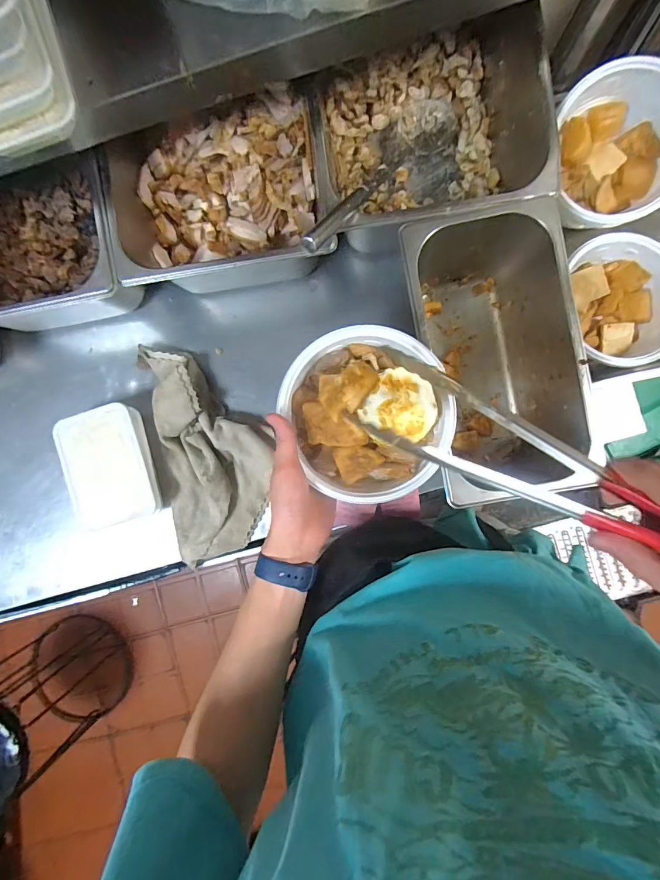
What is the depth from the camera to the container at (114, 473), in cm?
60.9
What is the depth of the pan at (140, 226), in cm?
55.3
